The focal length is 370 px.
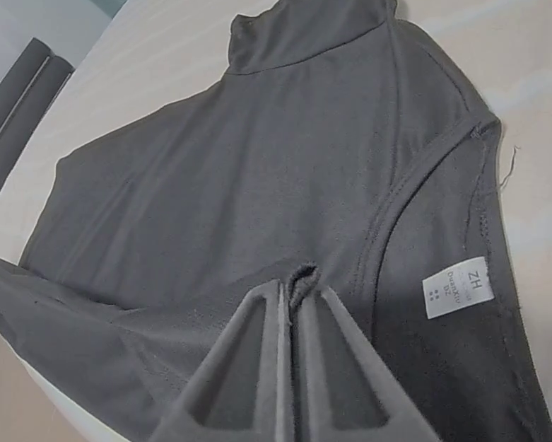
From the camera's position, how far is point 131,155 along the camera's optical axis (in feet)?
1.35

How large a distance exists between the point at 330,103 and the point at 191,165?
139 mm

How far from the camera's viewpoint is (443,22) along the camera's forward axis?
21.2 cm

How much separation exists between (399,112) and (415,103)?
0.034ft

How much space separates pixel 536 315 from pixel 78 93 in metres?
0.88

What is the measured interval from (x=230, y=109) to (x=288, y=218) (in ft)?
0.44

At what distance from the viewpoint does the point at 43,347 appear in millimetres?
327

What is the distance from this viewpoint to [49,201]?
1.761 ft

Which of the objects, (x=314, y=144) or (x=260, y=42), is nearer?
(x=314, y=144)

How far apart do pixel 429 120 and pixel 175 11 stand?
57.6 centimetres

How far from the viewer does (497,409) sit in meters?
0.13

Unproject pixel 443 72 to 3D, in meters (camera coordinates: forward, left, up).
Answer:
(0.188, -0.099, 0.081)

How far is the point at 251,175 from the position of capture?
0.873 feet

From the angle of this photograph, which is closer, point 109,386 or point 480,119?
point 480,119

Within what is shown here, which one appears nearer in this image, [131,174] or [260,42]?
[260,42]

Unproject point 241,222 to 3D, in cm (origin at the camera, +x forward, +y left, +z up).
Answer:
(25.4, 2.3, -0.1)

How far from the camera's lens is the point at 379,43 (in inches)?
9.18

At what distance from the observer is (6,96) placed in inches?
71.06

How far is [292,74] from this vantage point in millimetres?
278

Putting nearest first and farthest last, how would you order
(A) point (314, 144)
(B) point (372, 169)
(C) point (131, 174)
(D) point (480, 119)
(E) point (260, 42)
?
1. (D) point (480, 119)
2. (B) point (372, 169)
3. (A) point (314, 144)
4. (E) point (260, 42)
5. (C) point (131, 174)

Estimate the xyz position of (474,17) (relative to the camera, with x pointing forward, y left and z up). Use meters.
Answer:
(0.197, -0.135, 0.126)

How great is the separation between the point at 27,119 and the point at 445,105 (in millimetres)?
2387

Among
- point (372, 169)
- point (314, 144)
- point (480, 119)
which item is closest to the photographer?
point (480, 119)
